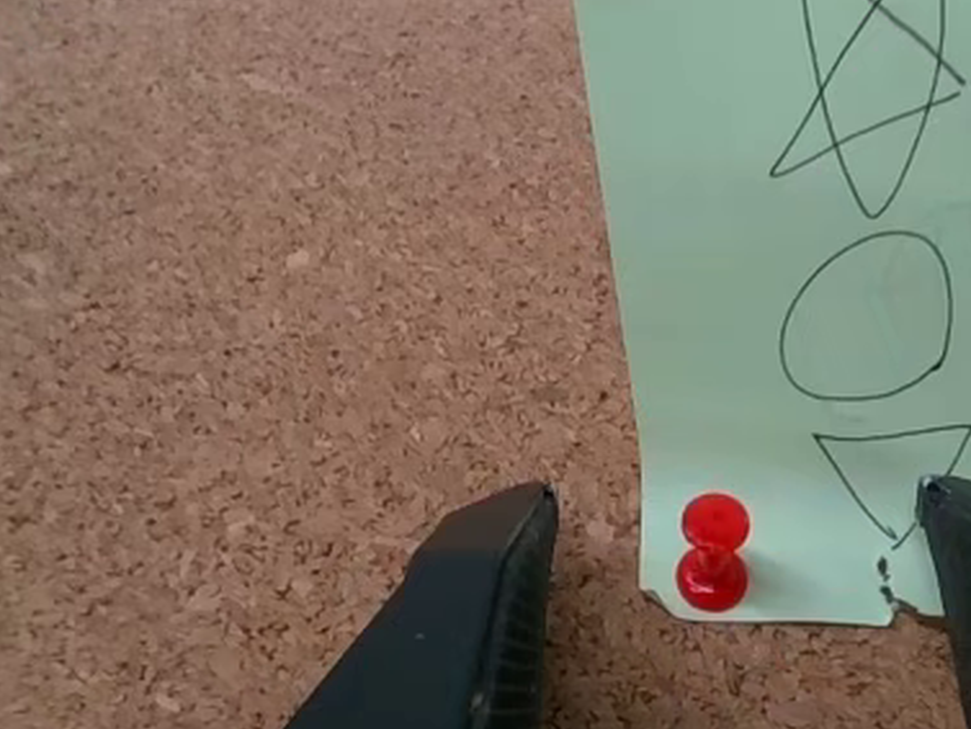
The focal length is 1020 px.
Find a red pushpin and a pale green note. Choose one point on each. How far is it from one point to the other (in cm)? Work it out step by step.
Red pushpin: at (712, 575), depth ≈ 10.5 cm
Pale green note: at (871, 274), depth ≈ 9.9 cm
Gap in the image plane ≈ 3.4 cm
Depth gap = 10.5 - 9.9 = 0.6 cm
Total distance = sqrt(gap in the image plane^2 + depth gap^2) = sqrt(3.4^2 + 0.6^2) = 3.5 cm
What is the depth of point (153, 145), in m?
0.15
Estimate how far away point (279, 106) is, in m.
0.16
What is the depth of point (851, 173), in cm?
9.6
